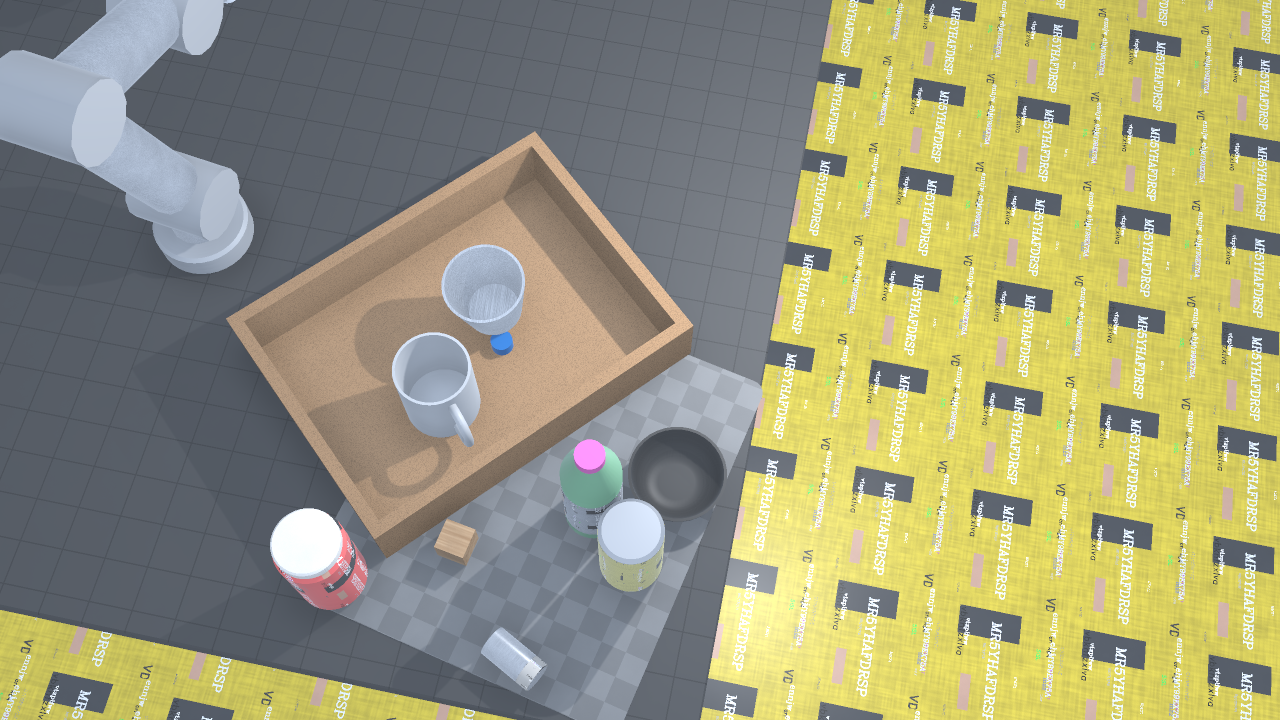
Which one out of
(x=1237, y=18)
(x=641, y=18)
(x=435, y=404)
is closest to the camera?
(x=435, y=404)

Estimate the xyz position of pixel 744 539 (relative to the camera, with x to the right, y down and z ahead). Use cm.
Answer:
(16.8, 28.8, 217.9)

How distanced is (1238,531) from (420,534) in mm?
1422

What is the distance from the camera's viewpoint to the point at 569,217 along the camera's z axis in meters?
1.57

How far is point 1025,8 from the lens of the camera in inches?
102.02

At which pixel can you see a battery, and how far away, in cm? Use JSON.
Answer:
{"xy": [514, 658], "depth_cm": 135.3}

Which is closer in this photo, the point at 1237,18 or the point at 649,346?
the point at 649,346

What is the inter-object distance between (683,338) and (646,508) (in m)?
0.22

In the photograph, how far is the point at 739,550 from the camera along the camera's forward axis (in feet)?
7.13

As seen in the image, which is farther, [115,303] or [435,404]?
[115,303]

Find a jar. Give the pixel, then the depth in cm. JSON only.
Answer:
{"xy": [318, 558], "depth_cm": 128.4}

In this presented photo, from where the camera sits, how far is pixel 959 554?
7.128 feet

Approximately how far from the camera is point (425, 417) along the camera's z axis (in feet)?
4.66

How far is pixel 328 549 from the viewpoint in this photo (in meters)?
1.29

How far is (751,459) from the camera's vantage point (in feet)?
7.32

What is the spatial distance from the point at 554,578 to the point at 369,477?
0.751 ft

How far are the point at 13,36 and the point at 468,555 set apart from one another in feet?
2.92

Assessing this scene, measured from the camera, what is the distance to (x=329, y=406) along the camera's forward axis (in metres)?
1.49

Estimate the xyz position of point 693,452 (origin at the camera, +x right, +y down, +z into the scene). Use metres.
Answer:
(0.058, 0.100, 1.464)
